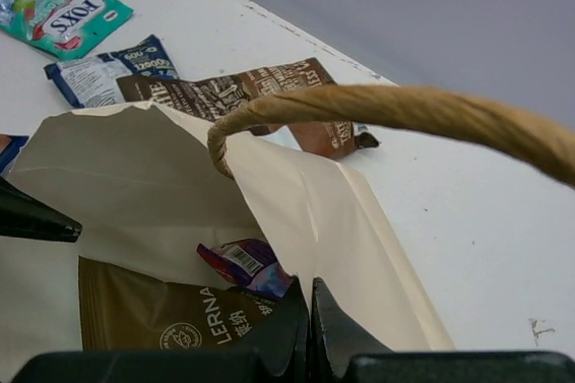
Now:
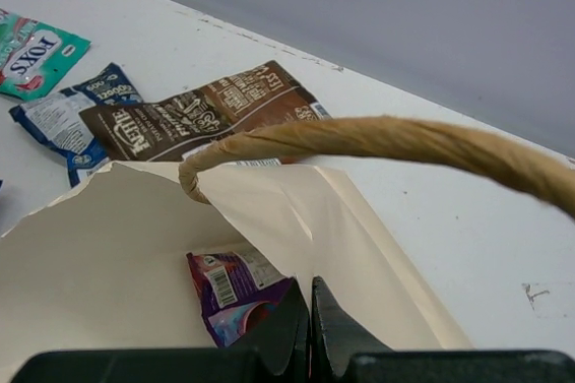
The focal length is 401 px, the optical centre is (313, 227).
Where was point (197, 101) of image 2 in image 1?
[234, 87]
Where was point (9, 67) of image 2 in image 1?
[50, 23]
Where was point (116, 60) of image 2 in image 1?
[157, 33]
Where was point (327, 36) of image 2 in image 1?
[369, 41]
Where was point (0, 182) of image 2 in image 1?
[26, 138]
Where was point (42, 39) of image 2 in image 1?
[86, 0]
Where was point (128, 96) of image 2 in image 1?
[165, 70]
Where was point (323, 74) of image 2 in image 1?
[360, 79]
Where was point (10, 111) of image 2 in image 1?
[45, 68]
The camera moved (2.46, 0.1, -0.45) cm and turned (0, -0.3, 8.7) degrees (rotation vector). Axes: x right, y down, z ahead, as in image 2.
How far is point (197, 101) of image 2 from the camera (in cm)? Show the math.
In image 1: (234, 87)
Lens distortion: small
Without the rotation = (234, 87) rotated by (0, 0.3, -8.7) degrees = (216, 101)
Disparity in x = 216 − 197 = 19 px
Pixels from centre = 216 − 313 = -97 px
Depth = (focal length × move right − pixels from centre × move ahead) / disparity = (401 × 2.46 − (-97) × (-0.45)) / 19 = (986.46 − 43.65) / 19 = 942.81 / 19 = 49.6 cm
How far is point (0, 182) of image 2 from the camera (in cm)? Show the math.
In image 1: (26, 138)
Lens distortion: too large to triangulate
Depth by eye ≈ 42.8 cm
